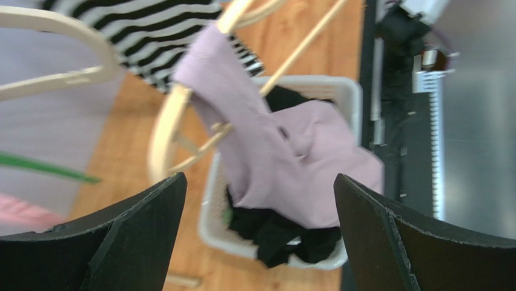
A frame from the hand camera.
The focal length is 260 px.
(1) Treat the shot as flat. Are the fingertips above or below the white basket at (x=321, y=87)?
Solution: Below.
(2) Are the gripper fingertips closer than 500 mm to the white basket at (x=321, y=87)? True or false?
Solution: True.
